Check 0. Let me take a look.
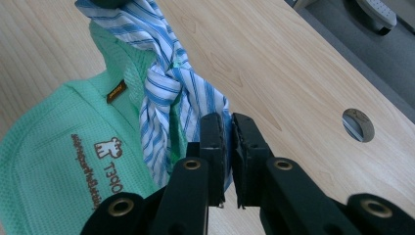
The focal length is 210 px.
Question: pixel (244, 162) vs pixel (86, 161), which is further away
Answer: pixel (86, 161)

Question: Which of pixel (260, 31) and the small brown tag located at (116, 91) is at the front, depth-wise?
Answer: small brown tag located at (116, 91)

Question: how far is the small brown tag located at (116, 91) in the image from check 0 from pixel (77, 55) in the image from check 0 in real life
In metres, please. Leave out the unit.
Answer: 0.071

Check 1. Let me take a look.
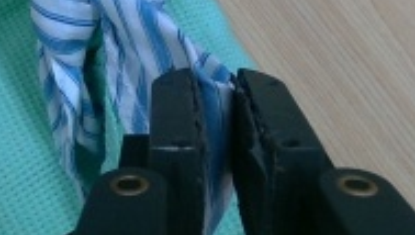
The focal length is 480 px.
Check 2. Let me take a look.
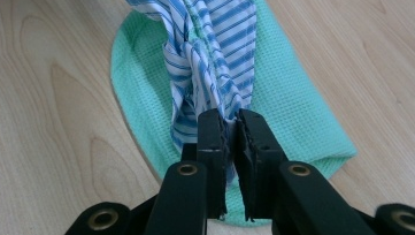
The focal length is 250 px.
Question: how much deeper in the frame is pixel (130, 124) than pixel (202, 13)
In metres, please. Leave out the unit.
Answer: 0.035

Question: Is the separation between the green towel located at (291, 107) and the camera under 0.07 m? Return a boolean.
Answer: False

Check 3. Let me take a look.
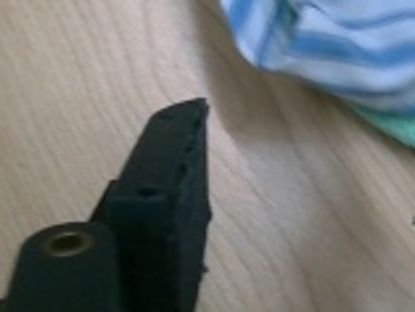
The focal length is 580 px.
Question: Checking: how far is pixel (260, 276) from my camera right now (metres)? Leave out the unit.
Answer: 0.122

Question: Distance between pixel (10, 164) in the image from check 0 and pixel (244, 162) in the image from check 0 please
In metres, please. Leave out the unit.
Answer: 0.206

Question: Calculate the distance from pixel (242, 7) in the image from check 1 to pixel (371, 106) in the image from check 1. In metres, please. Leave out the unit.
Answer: 0.068

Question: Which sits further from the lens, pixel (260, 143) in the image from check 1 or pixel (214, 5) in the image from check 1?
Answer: pixel (214, 5) in the image from check 1

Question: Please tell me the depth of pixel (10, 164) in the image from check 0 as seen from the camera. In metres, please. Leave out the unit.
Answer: 0.177

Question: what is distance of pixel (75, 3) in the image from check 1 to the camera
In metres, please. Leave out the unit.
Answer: 0.094

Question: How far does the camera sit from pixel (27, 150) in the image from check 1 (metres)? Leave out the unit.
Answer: 0.162

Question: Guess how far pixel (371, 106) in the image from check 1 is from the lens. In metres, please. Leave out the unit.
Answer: 0.204

